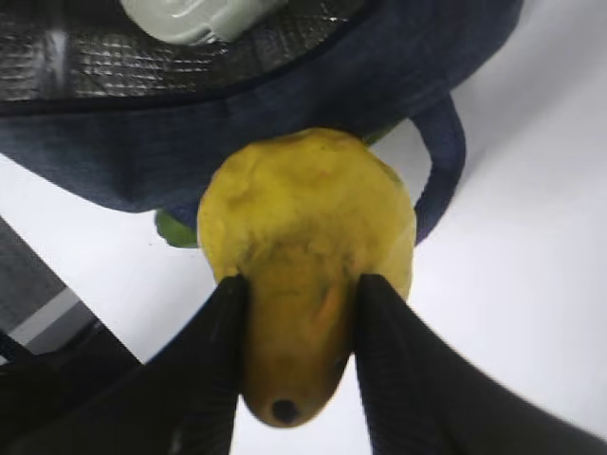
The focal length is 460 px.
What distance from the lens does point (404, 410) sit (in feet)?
0.246

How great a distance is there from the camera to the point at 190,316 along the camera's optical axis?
1.016ft

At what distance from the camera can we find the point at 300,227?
12.6cm

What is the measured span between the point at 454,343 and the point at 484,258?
5.2cm

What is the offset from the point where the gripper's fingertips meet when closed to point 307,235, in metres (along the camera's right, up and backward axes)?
(0.002, 0.019, -0.004)

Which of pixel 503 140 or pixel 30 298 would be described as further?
pixel 30 298

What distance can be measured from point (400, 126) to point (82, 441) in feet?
0.734

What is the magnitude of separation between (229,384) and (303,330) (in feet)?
0.072

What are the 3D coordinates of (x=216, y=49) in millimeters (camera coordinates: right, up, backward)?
(-50, 91, -264)

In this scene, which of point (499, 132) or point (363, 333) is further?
point (499, 132)

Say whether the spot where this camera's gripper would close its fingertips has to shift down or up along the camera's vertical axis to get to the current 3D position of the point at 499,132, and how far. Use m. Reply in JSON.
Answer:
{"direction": "up", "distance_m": 0.065}

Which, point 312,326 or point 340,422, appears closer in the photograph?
point 312,326

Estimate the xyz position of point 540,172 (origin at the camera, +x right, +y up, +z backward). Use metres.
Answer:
(0.118, 0.019, -0.237)

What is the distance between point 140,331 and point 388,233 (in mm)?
241

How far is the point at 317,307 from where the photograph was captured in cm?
11.3

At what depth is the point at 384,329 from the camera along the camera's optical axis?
0.091m

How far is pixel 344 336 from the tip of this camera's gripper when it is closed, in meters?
0.013

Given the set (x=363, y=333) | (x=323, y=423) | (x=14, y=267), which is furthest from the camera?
(x=14, y=267)

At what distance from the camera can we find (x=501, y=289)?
25.2 centimetres

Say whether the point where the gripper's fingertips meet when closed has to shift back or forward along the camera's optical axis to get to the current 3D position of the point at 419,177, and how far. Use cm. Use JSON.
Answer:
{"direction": "forward", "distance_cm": 13.3}

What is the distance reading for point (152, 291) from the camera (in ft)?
1.031

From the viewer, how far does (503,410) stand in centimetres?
6.5

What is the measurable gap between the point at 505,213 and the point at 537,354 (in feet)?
0.258

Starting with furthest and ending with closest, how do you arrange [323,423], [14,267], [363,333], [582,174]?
1. [14,267]
2. [323,423]
3. [582,174]
4. [363,333]

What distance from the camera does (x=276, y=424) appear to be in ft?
0.344

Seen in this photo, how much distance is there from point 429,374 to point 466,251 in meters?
0.191

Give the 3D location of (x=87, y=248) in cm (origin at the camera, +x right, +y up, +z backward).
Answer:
(-15.0, -2.7, -32.1)
